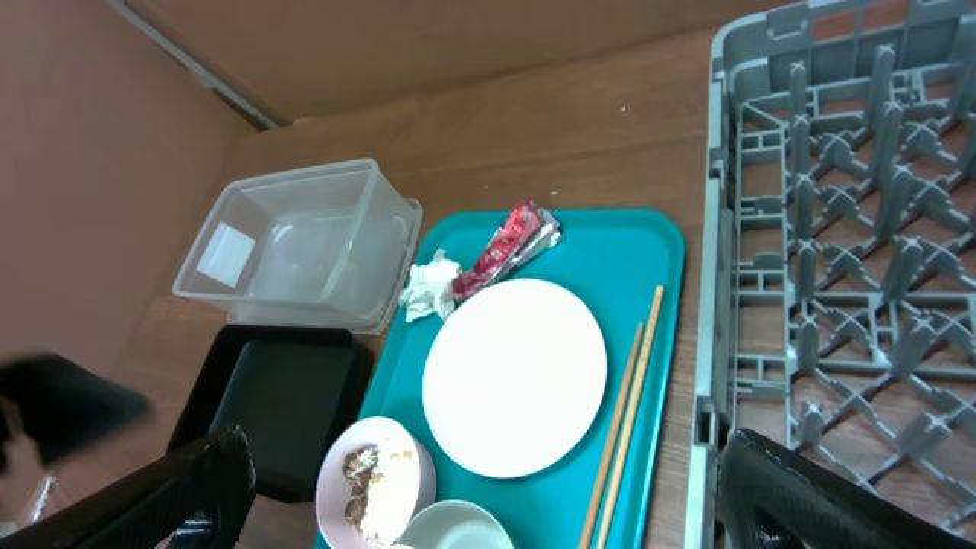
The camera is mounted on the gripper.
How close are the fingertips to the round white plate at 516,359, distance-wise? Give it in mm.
approx 387 mm
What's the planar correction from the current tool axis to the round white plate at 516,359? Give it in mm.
29 mm right, 202 mm down
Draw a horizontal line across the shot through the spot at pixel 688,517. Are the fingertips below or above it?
above
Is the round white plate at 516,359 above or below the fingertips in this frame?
above
